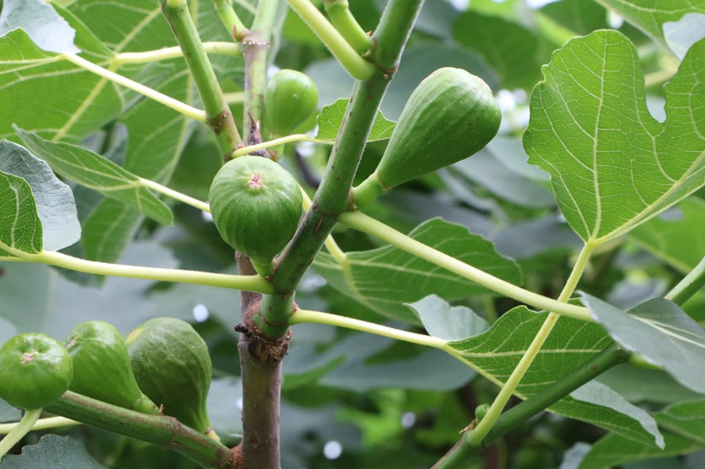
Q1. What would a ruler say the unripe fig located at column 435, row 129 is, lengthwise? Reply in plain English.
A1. I'd say 0.063 m.

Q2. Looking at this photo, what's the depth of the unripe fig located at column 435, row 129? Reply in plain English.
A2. It's about 0.462 m away.

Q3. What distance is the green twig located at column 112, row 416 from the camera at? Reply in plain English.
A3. Roughly 0.494 m from the viewpoint.

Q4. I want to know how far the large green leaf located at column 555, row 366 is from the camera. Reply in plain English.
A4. Around 0.514 m.

